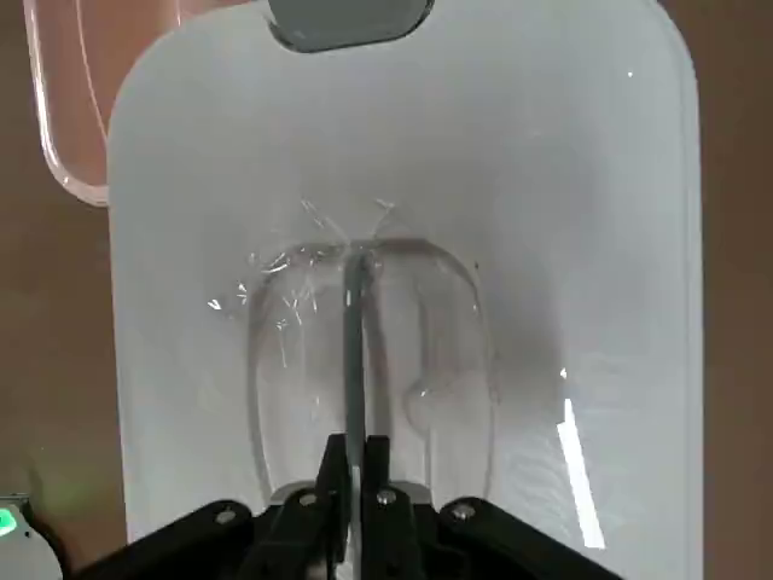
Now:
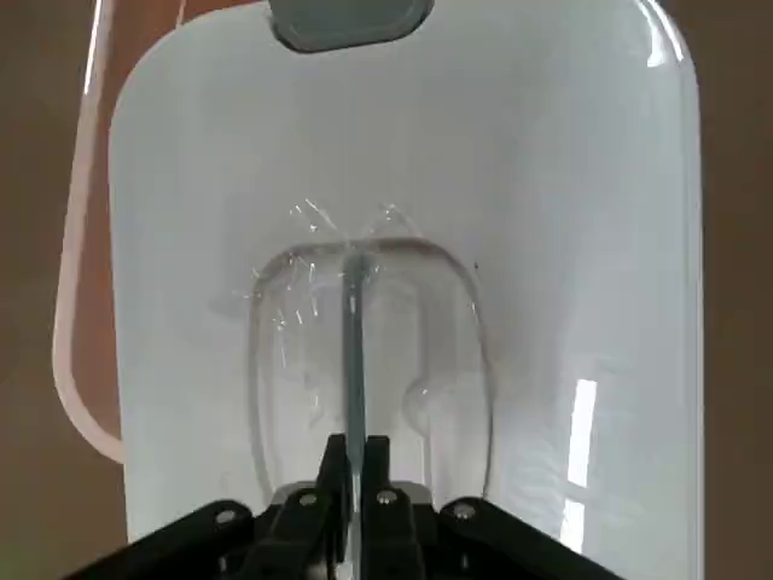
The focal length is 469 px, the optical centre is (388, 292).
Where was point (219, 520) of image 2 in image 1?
on the gripper
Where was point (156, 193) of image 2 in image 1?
out of view
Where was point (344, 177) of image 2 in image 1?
out of view
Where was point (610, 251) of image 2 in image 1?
out of view
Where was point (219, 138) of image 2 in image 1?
out of view
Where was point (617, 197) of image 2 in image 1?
out of view
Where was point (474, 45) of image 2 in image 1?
out of view
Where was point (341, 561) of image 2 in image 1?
on the gripper
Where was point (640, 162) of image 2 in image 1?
out of view
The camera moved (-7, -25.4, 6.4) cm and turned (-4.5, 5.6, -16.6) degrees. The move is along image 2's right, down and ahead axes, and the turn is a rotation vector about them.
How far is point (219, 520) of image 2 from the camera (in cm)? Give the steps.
In image 1: it moves with the camera, so can't triangulate
Depth by eye ~ 10.1 cm
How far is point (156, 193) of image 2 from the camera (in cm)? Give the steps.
In image 1: out of view, so can't triangulate
Depth by eye ~ 19.8 cm
